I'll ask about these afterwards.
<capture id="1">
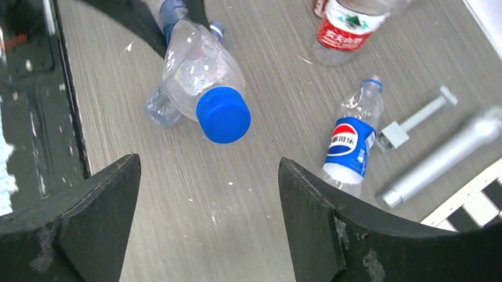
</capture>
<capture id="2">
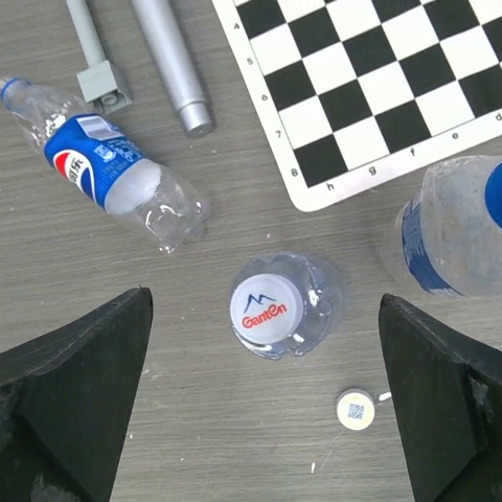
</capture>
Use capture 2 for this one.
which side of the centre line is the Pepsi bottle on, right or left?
left
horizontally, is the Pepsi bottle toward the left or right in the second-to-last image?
right
